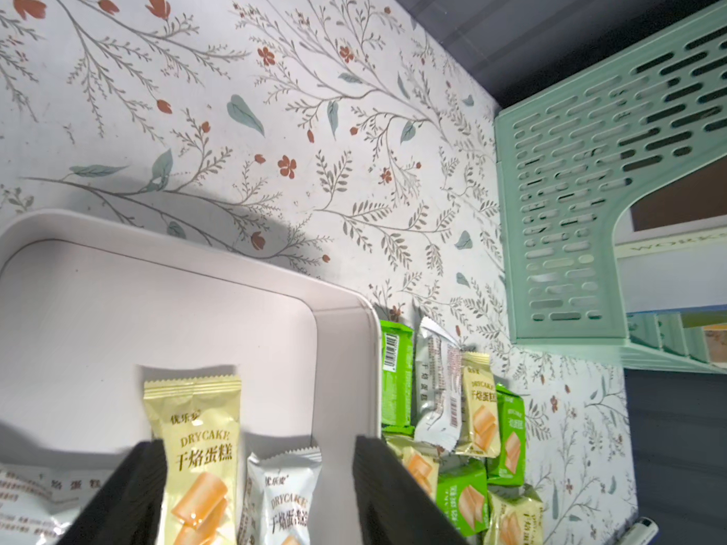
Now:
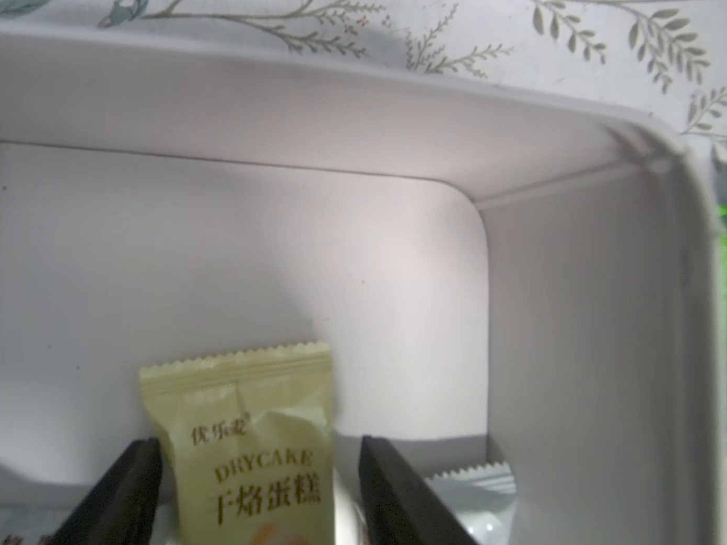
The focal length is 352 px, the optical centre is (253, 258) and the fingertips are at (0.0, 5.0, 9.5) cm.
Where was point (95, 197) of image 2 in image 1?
[125, 283]
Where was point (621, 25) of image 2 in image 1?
[378, 236]
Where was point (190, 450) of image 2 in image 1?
[169, 428]
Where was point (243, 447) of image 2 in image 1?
[195, 428]
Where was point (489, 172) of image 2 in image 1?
[317, 300]
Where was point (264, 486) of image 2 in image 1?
[204, 450]
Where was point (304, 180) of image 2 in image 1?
[236, 289]
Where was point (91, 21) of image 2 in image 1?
[136, 187]
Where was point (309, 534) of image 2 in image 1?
[224, 477]
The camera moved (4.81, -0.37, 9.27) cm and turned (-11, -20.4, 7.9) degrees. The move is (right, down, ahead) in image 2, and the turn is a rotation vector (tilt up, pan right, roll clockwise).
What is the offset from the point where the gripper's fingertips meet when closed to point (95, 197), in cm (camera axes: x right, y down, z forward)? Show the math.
Match in image 1: (125, 283)
Lens distortion: small
With the camera's turn undone = (125, 283) rotated by (11, 20.4, -7.9) degrees = (255, 223)
Disparity in x = 255 - 95 = 160 px
Pixels from centre = 255 - 253 = 2 px
Depth = (focal length * move right - pixels from centre * move ahead) / disparity = (352 * 4.81 - 2 * 9.27) / 160 = (1693.12 - 18.54) / 160 = 1674.58 / 160 = 10.5 cm
Right of the camera = (x - centre x) * depth / focal length = (95 - 253) * 10.5 / 352 = -4.7 cm
Down from the camera = (y - centre y) * depth / focal length = (197 - 258) * 10.5 / 352 = -1.8 cm
From the fingertips = (right, down, depth) - fingertips = (-4.7, -1.8, 10.5) - (0.0, 5.0, 9.5) = (-4.7, -6.8, 1.0) cm
Is that point where the fingertips would close? no
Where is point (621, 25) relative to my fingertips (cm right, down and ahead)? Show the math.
Match in image 1: (378, 236)
Lens distortion: small, but non-square pixels can throw off triangulation
Depth ~ 13.5 cm
Right of the camera ~ 14.2 cm
Down from the camera ~ -8.4 cm
From the fingertips = (right, down, depth) - fingertips = (14.2, -8.4, 13.5) - (0.0, 5.0, 9.5) = (14.2, -13.4, 4.0) cm
Is that point where the fingertips would close? no
